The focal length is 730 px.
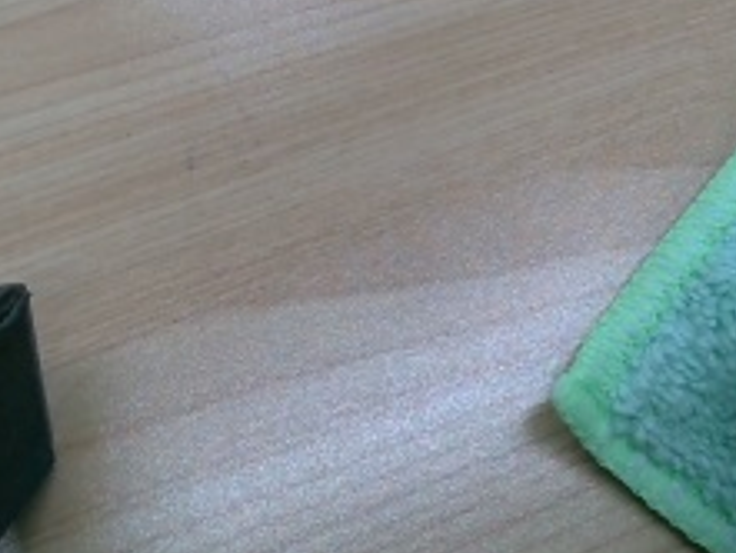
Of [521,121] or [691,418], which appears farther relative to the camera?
[521,121]

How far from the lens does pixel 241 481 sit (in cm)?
9.2

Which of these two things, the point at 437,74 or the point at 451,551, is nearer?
the point at 451,551

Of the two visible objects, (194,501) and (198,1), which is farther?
(198,1)

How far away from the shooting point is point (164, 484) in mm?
92

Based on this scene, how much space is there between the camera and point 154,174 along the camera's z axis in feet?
0.370

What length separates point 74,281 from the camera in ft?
0.342

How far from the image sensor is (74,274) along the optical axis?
0.344 feet

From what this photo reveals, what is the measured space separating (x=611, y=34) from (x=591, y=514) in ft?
0.270

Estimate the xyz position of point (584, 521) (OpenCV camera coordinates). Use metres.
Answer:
(0.028, 0.031, 0.091)

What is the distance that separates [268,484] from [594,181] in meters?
0.068

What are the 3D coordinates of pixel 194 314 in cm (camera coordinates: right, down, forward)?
(-2.5, 0.6, 10.2)

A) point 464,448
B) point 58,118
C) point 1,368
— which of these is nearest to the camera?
point 1,368

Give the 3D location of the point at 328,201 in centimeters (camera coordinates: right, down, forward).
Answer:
(-0.6, -1.1, 11.2)

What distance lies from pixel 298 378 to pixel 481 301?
0.094 ft

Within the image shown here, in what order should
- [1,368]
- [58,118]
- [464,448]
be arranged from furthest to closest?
[58,118], [464,448], [1,368]

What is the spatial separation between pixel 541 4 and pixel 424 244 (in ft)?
0.176

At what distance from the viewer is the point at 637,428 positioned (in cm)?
8.6

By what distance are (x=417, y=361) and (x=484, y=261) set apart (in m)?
0.019

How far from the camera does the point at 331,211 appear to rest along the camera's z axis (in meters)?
0.111

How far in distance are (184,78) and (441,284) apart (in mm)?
56

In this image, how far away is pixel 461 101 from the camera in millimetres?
121

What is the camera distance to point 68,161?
0.114 metres
